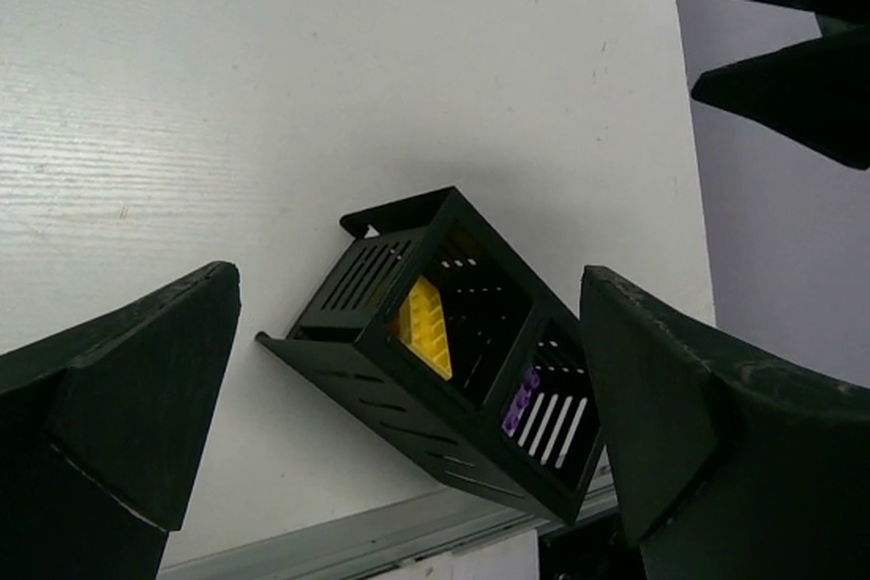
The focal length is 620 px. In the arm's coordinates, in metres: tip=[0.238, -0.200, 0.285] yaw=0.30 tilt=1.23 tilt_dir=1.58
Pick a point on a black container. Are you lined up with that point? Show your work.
Black container: pixel (512, 332)
Where the gripper would land if lowered straight down: (122, 324)
Gap right in the picture: about 0.184 m
Gap up in the picture: about -0.002 m
Picture right, in the arm's axes = (cos(yaw), sin(yaw)) = (cos(0.30), sin(0.30)) = (0.955, 0.296)
Picture up, in the arm's axes = (-sin(yaw), cos(yaw)) = (-0.296, 0.955)
Move = gap right * picture right + gap up * picture up = 0.184 * (0.955, 0.296) + (-0.002) * (-0.296, 0.955) = (0.176, 0.053) m
Goal = tip + move = (0.238, -0.200) + (0.176, 0.053) = (0.414, -0.147) m
Length of the move = sqrt(0.176^2 + 0.053^2) = 0.184 m
Lined up (within 0.02 m)? 0.184 >= 0.02, so no
